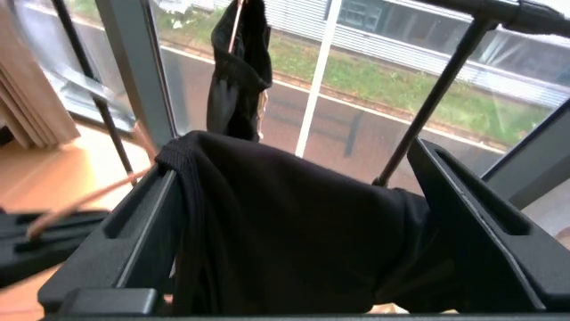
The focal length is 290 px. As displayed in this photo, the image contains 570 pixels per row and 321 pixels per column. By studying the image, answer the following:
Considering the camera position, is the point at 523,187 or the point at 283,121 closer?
the point at 523,187

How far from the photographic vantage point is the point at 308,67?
109.6 cm

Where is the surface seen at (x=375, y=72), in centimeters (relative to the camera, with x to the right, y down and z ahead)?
(33.5, -31.7, 105.9)

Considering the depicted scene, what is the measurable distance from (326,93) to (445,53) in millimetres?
431

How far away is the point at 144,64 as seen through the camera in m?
1.223

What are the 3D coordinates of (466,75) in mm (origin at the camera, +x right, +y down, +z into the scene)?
(606, -279, 958)

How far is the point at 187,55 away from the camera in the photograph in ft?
3.788

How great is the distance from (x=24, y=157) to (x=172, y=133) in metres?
0.671

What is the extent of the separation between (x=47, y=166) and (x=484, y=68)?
5.980 ft

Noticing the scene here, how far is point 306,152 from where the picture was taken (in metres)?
1.452

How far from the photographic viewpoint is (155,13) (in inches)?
40.96

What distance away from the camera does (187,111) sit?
1.407 metres

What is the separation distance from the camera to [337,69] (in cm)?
107.9

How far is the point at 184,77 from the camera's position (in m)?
1.244

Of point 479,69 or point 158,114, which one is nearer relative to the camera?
point 479,69

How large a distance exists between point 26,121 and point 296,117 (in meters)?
1.335

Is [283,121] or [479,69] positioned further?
[283,121]

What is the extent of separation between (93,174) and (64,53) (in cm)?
55.5

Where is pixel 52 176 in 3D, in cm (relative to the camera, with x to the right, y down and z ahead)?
(-105.7, 7.6, 132.0)

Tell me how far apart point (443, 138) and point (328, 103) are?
1.550 ft

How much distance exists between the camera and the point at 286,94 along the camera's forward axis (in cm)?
121.5
